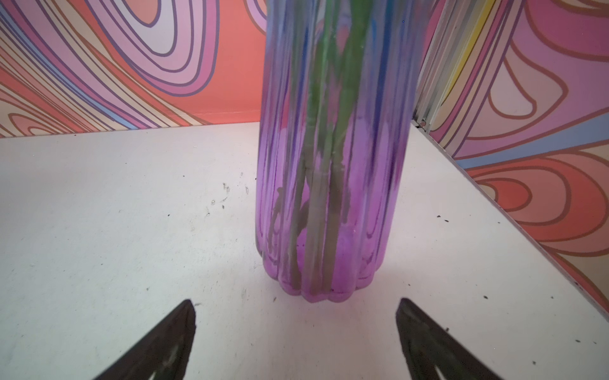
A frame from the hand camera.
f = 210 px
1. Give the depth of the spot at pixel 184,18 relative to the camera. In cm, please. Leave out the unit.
31.2
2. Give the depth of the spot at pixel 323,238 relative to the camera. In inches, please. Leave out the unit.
5.1
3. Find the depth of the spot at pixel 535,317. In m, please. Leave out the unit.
0.160
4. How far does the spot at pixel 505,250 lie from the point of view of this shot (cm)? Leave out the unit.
19.8
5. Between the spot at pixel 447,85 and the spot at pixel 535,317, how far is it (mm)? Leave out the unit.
344
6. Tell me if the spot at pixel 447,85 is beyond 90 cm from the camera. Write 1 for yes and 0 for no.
0
